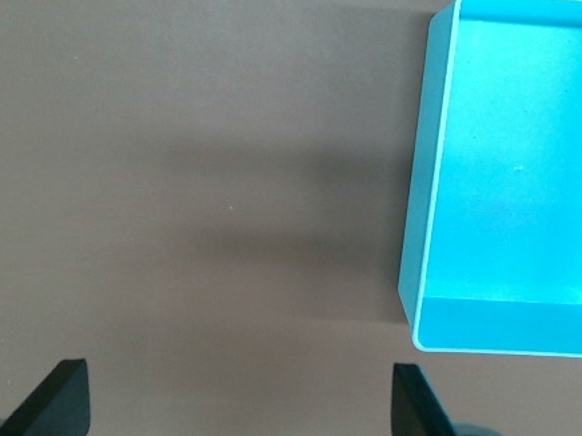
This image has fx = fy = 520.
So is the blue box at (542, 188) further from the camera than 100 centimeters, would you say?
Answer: no
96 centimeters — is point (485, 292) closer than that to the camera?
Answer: yes
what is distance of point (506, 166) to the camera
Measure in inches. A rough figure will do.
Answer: The camera is separated from point (506, 166) by 21 inches.
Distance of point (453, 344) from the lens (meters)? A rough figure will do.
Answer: Point (453, 344) appears at a camera distance of 0.49 meters.
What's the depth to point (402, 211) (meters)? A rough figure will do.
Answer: The depth of point (402, 211) is 0.56 meters.
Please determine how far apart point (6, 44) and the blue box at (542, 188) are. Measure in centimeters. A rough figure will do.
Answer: The distance separating point (6, 44) and the blue box at (542, 188) is roughly 57 centimeters.
